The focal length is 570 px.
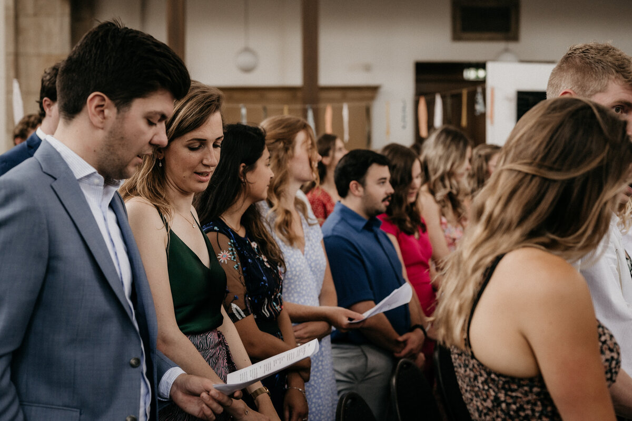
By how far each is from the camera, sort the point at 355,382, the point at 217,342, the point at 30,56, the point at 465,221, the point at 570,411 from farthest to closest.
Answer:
the point at 30,56, the point at 465,221, the point at 355,382, the point at 217,342, the point at 570,411

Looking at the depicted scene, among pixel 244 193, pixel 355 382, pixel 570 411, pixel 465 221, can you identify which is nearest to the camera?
pixel 570 411

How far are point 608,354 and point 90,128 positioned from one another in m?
1.21

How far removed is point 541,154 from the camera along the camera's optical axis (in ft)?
3.93

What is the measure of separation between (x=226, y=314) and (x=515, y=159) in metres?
1.07

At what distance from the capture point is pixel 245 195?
2.20m

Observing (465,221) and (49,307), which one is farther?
(465,221)

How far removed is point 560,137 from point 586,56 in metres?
0.69

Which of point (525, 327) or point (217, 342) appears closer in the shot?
point (525, 327)

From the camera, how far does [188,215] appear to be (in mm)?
1778

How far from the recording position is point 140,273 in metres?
1.37

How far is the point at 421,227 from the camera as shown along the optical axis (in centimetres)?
362

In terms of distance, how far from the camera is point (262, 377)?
1.44 metres

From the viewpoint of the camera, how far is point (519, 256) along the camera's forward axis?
1.16 m

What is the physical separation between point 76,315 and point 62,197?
240 mm

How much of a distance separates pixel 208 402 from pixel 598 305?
1027 mm

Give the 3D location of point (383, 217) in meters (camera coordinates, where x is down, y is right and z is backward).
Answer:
(0.04, 0.41, -3.45)

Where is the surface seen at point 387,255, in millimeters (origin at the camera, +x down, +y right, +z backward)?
(241, 381, -3031)

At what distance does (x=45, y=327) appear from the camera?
1.13 meters

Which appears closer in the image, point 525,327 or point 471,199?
point 525,327

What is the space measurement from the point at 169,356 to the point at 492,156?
11.2 ft

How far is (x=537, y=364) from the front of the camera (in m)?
1.14

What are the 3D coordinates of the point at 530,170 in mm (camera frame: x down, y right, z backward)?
(-85, 450, -1193)
